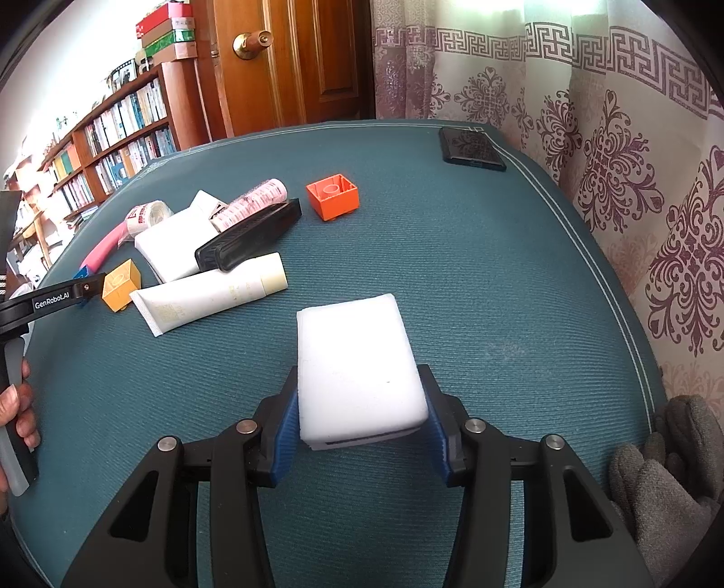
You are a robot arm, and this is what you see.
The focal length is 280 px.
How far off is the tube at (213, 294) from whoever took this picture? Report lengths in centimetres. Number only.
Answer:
14.7
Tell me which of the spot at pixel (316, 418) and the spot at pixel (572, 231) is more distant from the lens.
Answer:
spot at pixel (572, 231)
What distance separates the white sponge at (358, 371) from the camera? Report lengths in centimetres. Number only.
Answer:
10.0
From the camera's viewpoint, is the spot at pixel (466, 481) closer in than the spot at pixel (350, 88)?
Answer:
yep
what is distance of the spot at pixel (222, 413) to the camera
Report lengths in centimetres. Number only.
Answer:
11.8
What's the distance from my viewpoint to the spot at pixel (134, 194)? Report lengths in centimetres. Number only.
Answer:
35.0
